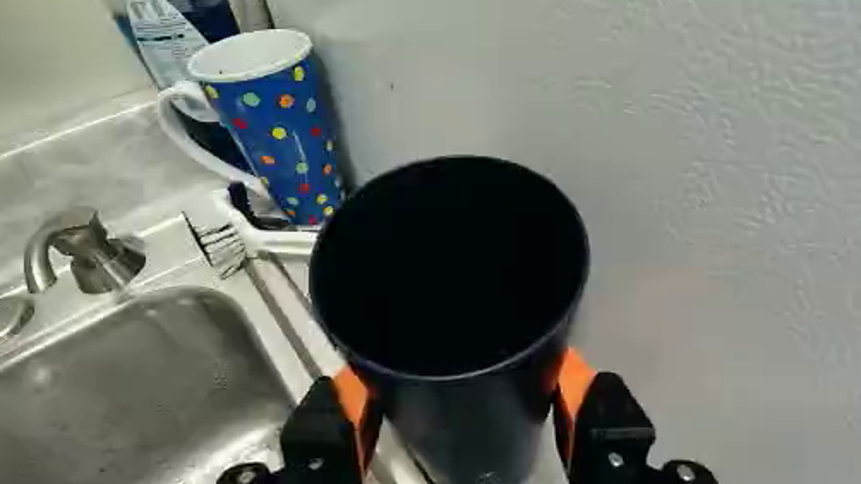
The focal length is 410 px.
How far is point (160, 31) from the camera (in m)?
0.309
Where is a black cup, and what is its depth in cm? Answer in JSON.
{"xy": [448, 273], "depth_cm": 17.0}
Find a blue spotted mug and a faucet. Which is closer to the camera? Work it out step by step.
Blue spotted mug: at (258, 84), depth ≈ 27.9 cm
Faucet: at (105, 261), depth ≈ 34.3 cm
Comparison: 27.9 < 34.3
Closer: blue spotted mug
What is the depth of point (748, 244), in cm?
12.7
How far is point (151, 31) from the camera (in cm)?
31.0
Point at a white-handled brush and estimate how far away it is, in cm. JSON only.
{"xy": [223, 230], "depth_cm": 32.5}
